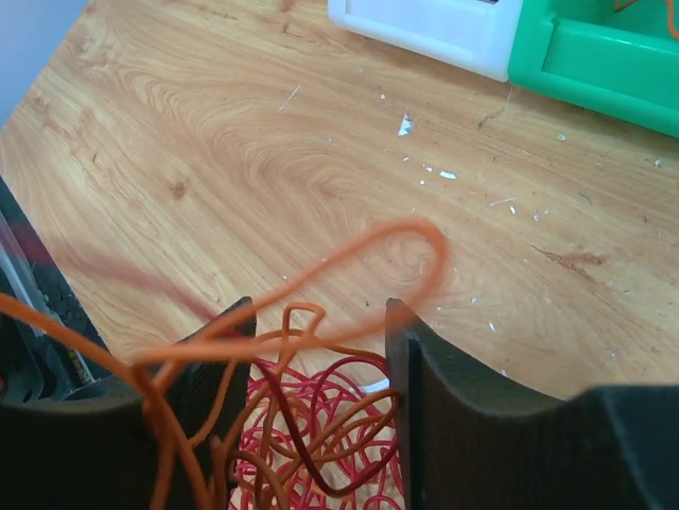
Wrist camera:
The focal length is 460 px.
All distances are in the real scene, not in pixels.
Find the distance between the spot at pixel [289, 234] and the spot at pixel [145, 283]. approx 12.0 cm
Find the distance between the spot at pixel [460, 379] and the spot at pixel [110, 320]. approx 30.3 cm
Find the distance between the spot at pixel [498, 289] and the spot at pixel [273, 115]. approx 19.1 cm
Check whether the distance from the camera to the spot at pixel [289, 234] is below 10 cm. no
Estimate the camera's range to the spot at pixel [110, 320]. Approximately 32.2 cm.
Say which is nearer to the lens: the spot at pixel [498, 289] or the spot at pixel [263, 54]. That would be the spot at pixel [498, 289].
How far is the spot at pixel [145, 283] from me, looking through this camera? I'd say 31.6 cm.
